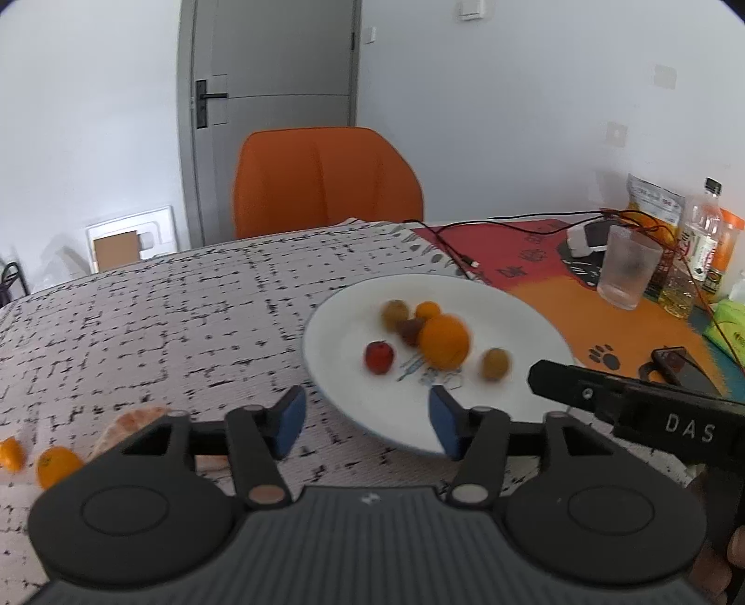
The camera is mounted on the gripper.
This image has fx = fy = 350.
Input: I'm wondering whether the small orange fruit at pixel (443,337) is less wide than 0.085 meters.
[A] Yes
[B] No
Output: A
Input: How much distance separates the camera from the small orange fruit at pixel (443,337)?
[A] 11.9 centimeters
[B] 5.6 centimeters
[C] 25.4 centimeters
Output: C
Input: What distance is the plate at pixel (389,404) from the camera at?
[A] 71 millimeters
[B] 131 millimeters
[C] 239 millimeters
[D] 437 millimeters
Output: C
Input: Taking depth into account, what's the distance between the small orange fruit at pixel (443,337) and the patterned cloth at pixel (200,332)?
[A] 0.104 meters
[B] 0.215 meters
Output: B
